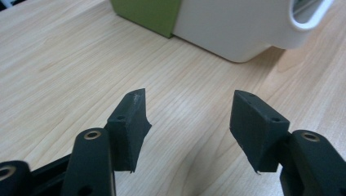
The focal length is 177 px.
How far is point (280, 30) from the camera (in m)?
0.130
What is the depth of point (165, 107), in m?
0.164
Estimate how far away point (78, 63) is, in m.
0.217
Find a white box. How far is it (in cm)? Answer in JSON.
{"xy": [241, 28], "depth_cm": 15.2}
